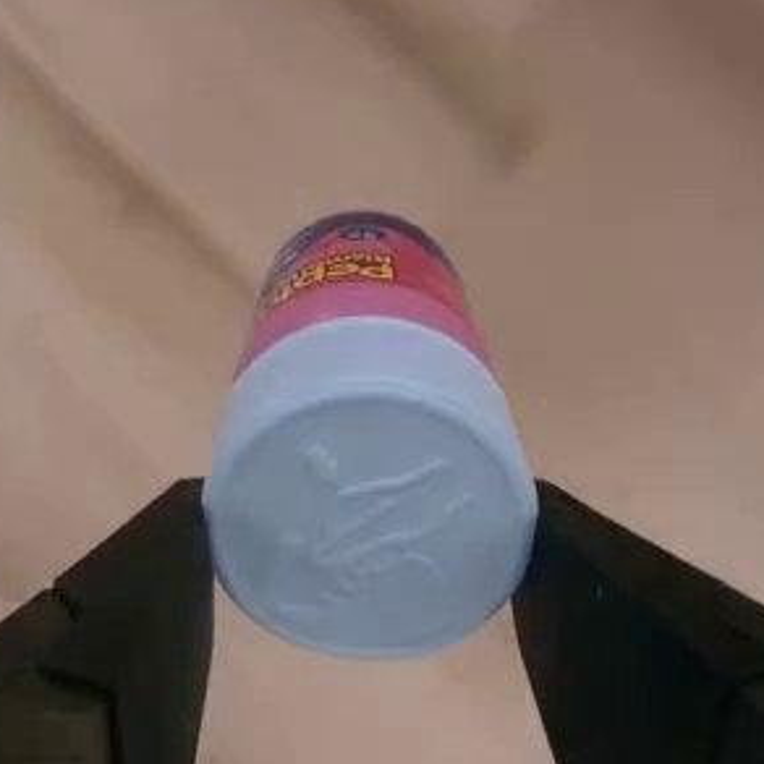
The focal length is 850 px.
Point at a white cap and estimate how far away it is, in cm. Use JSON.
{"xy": [367, 490], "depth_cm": 9.0}
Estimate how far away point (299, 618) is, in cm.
9.5
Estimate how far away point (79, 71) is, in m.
0.252
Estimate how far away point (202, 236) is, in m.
0.248
